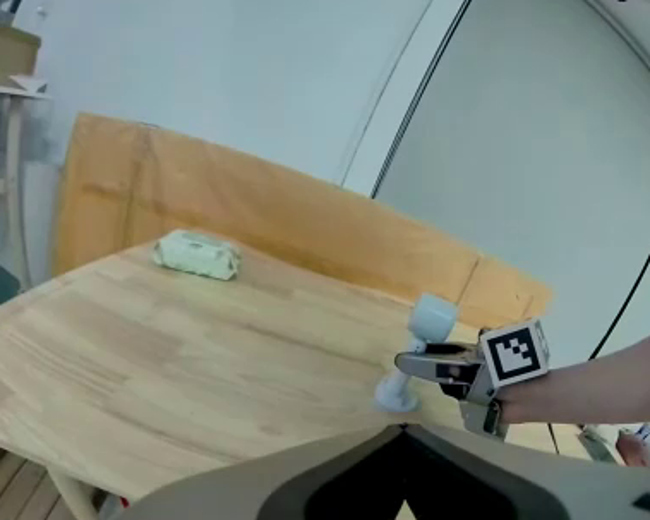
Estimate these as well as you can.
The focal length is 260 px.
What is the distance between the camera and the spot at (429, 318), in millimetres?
301
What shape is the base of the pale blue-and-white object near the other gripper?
The base is round, like a small disc.
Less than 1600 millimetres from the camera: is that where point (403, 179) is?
Yes
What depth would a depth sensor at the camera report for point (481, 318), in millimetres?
860
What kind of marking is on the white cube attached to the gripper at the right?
A black-and-white square pixel-style marker
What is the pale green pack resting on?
The wooden table
